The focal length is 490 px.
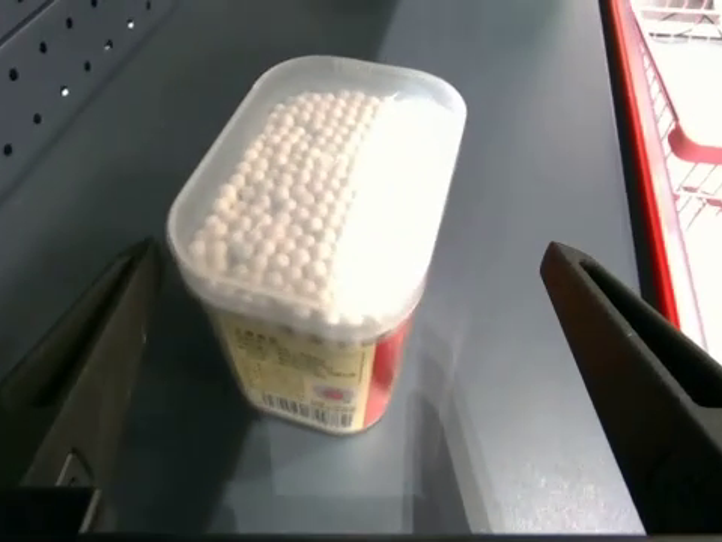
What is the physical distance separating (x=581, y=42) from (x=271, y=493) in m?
0.302

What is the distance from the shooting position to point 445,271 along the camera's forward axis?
202mm

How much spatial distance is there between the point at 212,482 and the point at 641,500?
0.118 metres

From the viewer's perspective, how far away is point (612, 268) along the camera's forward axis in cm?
20.6

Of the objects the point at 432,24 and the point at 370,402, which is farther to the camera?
the point at 432,24

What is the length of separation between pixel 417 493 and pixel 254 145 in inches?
4.49

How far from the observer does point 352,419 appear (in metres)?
0.151

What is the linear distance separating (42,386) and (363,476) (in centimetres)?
10.6

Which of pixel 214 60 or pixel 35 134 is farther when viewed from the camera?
pixel 214 60

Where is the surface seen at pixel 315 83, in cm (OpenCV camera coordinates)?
(-1.3, -5.1, 13.4)

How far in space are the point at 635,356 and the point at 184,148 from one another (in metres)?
0.225

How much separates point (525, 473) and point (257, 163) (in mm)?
126

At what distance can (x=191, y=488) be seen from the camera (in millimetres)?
152

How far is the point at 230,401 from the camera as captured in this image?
0.555 ft

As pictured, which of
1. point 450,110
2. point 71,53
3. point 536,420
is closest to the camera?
point 450,110

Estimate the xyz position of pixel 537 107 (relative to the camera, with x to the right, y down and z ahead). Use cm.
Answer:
(9.2, -8.5, 26.8)

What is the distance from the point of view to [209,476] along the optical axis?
0.154 m

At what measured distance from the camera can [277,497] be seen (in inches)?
5.96

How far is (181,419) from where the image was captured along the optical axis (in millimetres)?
165

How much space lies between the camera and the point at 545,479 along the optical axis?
0.160 metres

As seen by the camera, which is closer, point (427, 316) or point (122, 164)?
point (427, 316)

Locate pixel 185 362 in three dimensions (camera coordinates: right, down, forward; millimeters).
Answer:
(-65, 34, 177)

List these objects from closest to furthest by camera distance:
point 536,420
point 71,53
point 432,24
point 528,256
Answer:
point 536,420 < point 528,256 < point 71,53 < point 432,24
